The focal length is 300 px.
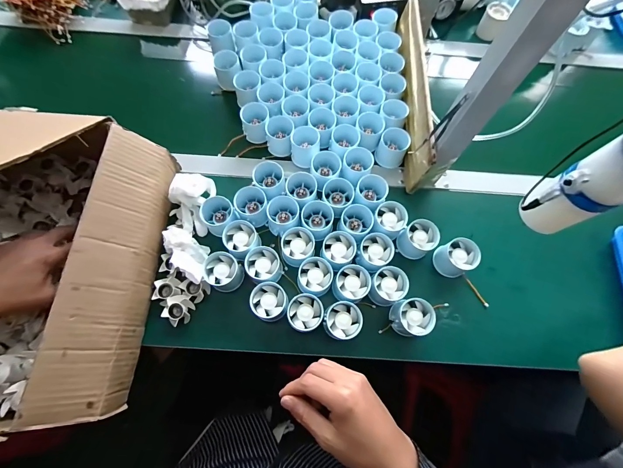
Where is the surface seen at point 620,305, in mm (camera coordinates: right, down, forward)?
(518, 120, 497)

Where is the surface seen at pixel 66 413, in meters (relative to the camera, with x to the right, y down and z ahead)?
(-0.288, 0.210, 0.348)

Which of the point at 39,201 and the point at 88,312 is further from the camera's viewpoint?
the point at 39,201

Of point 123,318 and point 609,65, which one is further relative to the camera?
point 609,65

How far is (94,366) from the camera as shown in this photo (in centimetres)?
37.5

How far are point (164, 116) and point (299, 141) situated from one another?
0.583 metres

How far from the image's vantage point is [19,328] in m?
0.410

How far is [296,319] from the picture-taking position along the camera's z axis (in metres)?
0.437

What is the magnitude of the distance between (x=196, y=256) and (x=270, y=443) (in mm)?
354

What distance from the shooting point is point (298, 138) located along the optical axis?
0.548 metres

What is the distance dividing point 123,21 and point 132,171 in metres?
0.505

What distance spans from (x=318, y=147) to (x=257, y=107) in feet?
0.484

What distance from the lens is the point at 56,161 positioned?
534 millimetres

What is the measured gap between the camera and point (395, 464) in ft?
0.982

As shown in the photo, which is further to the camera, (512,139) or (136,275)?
(512,139)

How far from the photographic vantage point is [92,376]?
0.373m

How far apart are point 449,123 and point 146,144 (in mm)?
451

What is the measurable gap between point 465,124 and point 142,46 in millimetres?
784

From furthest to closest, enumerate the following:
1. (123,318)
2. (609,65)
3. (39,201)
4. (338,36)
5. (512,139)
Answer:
(512,139) → (609,65) → (338,36) → (39,201) → (123,318)

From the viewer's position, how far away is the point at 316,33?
63.0 cm

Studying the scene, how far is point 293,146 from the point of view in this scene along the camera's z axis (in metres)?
0.536

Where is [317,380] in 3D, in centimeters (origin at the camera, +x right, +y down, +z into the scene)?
(0.6, 16.1, 32.6)

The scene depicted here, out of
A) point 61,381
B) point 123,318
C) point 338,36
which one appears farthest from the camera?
point 338,36
